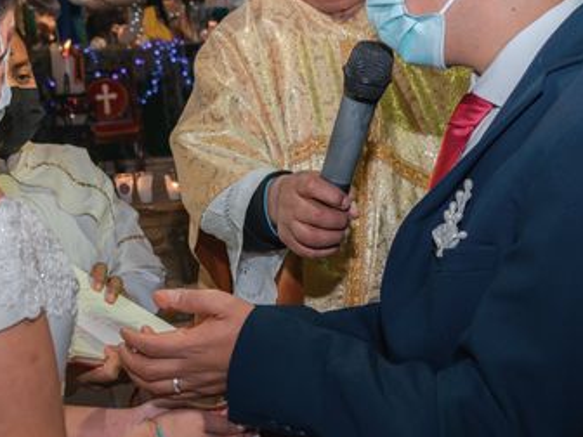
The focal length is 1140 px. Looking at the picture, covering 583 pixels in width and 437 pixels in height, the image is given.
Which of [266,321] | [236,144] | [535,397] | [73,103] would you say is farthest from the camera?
[73,103]

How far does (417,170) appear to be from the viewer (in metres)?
2.77

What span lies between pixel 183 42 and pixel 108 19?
57.6 inches

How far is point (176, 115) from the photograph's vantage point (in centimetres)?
785

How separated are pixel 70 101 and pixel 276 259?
482 cm

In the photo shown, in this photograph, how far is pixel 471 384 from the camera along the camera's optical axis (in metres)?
1.34

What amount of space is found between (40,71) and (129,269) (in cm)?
448

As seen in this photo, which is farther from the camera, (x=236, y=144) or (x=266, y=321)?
(x=236, y=144)

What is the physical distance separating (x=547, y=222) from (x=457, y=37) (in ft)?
1.32

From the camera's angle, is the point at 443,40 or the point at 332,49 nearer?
the point at 443,40

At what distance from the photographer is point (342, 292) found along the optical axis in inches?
108

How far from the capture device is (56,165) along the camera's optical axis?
3527 millimetres

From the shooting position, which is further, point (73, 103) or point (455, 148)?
point (73, 103)

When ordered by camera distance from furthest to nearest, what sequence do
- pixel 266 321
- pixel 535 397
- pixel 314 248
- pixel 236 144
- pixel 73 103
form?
pixel 73 103 → pixel 236 144 → pixel 314 248 → pixel 266 321 → pixel 535 397

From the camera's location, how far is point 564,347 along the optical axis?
1.30m

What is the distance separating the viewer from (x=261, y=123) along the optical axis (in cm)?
276

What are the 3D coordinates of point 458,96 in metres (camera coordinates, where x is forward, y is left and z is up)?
(2.79, -0.40, 0.30)

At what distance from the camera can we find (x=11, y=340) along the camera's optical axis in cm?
132

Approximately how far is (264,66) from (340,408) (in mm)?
1504

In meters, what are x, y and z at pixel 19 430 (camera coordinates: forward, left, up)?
(1.30, 0.31, -0.25)

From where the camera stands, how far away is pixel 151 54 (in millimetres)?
7837

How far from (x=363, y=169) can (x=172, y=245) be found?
3148mm

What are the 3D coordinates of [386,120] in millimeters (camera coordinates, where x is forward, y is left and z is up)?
(2807, -231, 241)
